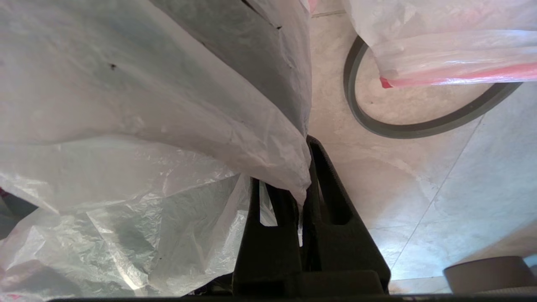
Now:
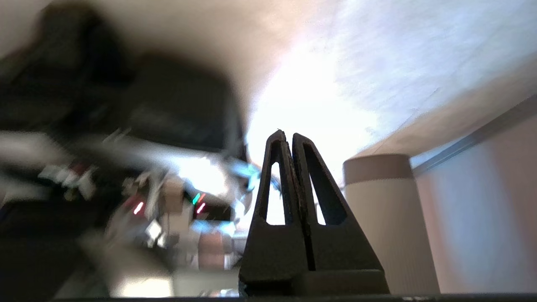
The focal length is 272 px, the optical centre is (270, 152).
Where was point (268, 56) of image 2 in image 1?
[389, 189]
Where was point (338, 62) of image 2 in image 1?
[455, 185]
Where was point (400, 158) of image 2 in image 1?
[512, 259]
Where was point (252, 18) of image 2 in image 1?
[384, 165]
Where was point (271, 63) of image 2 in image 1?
[390, 193]
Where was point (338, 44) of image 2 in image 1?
[458, 172]
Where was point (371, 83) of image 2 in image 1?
[486, 198]
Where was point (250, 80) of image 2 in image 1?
[367, 209]
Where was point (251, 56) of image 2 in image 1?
[373, 191]
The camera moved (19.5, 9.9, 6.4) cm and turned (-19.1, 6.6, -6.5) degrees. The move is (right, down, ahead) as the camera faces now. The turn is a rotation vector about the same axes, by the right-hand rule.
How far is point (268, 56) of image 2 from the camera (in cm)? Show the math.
Match in image 1: (389, 189)
Lens distortion: small
Corrected for the turn = (389, 189) rotated by (19.1, -6.6, 6.5) degrees = (354, 109)
Shift in x = 354 − 268 = 86 px
Pixels from centre = 354 − 270 = 84 px
Depth = (focal length × move right − pixels from centre × move ahead) / shift = (272 × 19.5 − 84 × 6.4) / 86 = (5304 − 537.6) / 86 = 4766.4 / 86 = 55.4 cm
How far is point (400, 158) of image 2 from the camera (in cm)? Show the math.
Match in image 1: (512, 259)
Lens distortion: small
Corrected for the turn = (512, 259) rotated by (19.1, -6.6, 6.5) degrees = (439, 179)
Shift in x = 439 − 400 = 39 px
Pixels from centre = 439 − 270 = 169 px
Depth = (focal length × move right − pixels from centre × move ahead) / shift = (272 × 19.5 − 169 × 6.4) / 39 = (5304 − 1081.6) / 39 = 4222.4 / 39 = 108.3 cm
